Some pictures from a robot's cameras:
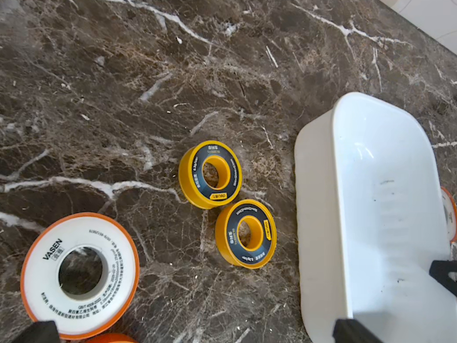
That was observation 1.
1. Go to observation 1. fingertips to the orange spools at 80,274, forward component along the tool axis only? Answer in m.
0.096 metres
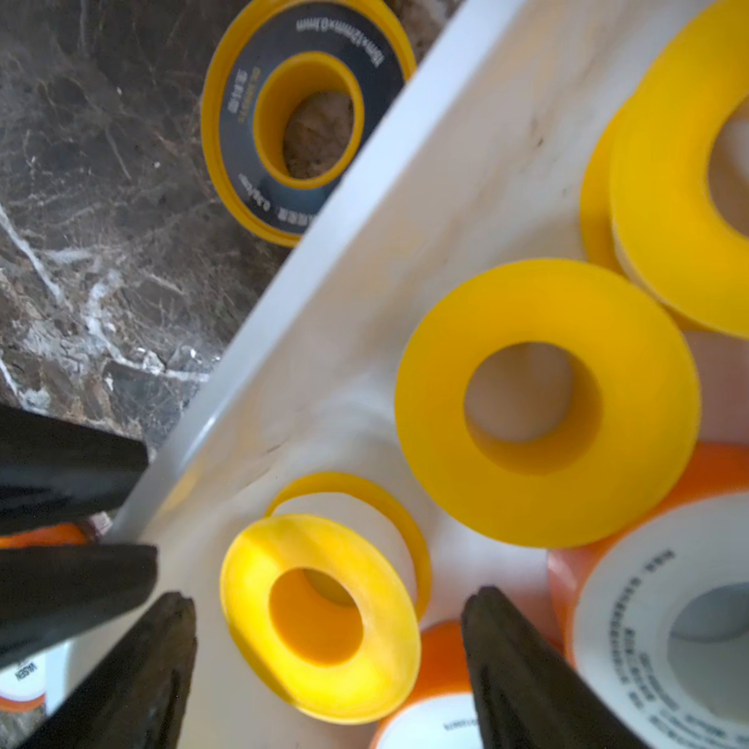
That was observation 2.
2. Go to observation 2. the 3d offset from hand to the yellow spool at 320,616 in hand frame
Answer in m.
left: 0.003 metres; down: 0.025 metres; forward: 0.017 metres
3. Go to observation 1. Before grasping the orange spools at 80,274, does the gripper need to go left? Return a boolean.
true
